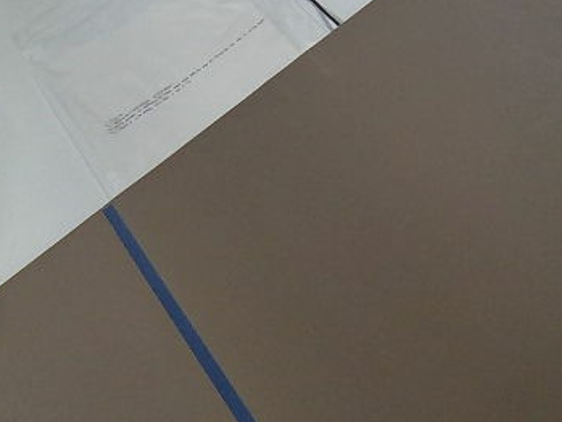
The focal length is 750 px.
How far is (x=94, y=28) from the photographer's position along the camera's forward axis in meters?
0.899

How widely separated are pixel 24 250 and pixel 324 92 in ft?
1.193

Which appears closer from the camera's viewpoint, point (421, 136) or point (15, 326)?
point (421, 136)

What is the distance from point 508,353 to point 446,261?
3.02 inches

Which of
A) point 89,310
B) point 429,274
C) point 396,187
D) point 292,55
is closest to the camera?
point 429,274

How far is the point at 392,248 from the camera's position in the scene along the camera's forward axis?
1.724 ft

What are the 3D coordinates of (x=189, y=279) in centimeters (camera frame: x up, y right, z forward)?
(-5.1, -6.8, 56.7)

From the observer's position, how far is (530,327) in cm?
46.8

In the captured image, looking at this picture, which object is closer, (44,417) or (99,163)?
(44,417)

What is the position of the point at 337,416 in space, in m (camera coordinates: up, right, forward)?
(-0.134, 0.037, 0.482)

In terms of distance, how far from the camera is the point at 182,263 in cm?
57.6

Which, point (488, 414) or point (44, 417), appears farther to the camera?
point (44, 417)

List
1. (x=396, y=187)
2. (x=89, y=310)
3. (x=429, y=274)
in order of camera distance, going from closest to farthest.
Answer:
(x=429, y=274)
(x=396, y=187)
(x=89, y=310)

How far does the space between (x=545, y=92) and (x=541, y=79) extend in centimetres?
1.2

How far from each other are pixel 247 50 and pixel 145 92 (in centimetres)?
11.9

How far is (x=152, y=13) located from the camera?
879mm

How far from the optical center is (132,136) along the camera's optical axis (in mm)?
802

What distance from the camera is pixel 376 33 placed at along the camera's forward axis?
0.621m

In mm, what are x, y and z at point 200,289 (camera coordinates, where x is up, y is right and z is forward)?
(-58, -59, 560)

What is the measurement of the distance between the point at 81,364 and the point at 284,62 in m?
0.377

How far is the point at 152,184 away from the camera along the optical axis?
2.036ft

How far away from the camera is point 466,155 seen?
0.541 m

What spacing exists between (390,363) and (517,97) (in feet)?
0.728
